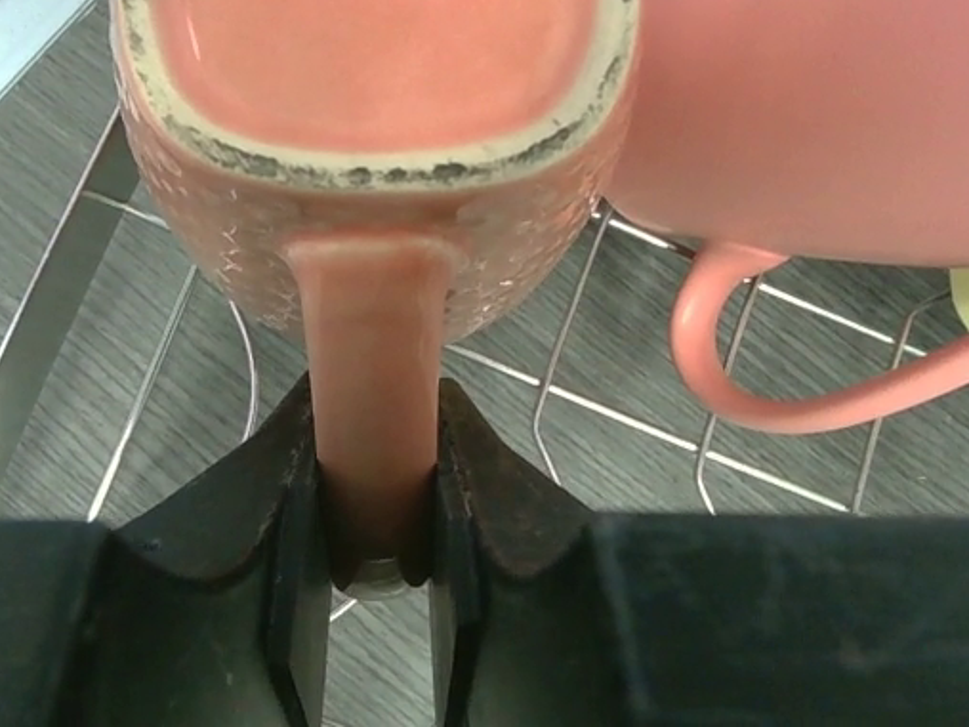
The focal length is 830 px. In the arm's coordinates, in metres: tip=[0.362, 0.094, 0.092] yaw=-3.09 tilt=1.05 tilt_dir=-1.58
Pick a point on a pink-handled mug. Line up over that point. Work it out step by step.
Pink-handled mug: pixel (918, 102)
Going straight down, the gripper lands at: (378, 372)
Offset right in the picture: about 0.068 m
Offset up in the picture: about 0.034 m
Picture right, in the arm's axes = (cos(yaw), sin(yaw)) = (cos(-3.09), sin(-3.09)) = (-0.999, -0.052)
Picture up, in the arm's axes = (-sin(yaw), cos(yaw)) = (0.052, -0.999)
Move = offset right * picture right + offset up * picture up = 0.068 * (-0.999, -0.052) + 0.034 * (0.052, -0.999) = (-0.066, -0.038) m
New position = tip + move = (0.362, 0.094) + (-0.066, -0.038) = (0.296, 0.056) m
Distance to move = sqrt((-0.066)^2 + (-0.038)^2) = 0.076 m
Lined up already (within 0.02 m)? 0.076 >= 0.02, so no
